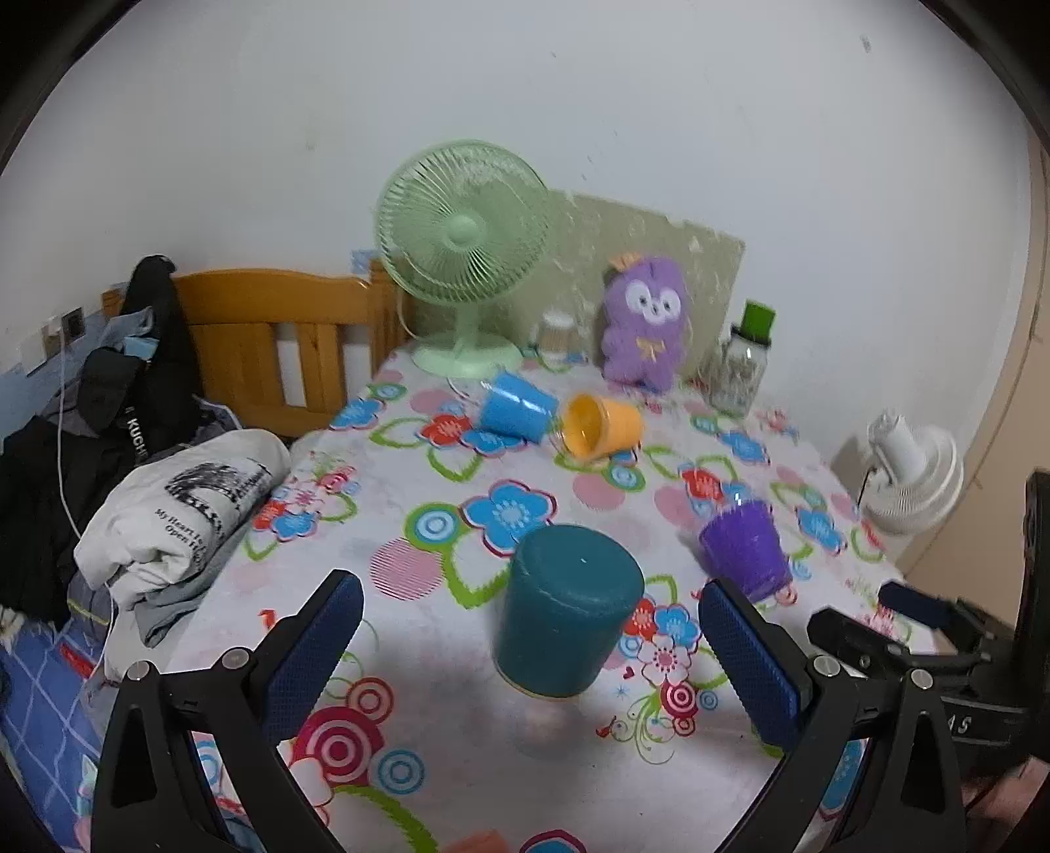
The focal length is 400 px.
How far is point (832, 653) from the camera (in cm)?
12.1
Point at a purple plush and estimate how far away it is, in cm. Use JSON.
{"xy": [647, 300], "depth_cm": 57.4}
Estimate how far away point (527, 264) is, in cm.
46.6
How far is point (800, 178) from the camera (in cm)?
47.1
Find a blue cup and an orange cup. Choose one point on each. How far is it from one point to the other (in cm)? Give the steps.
Blue cup: at (519, 410), depth ≈ 42.1 cm
Orange cup: at (599, 428), depth ≈ 42.1 cm
Gap across the image ≈ 8.6 cm
Depth gap = 42.1 − 42.1 = 0.0 cm
Total distance = √(gap across the image² + depth gap²) = √(8.6² + 0.0²) = 8.6 cm
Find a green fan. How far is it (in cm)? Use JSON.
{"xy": [464, 214], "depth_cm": 39.5}
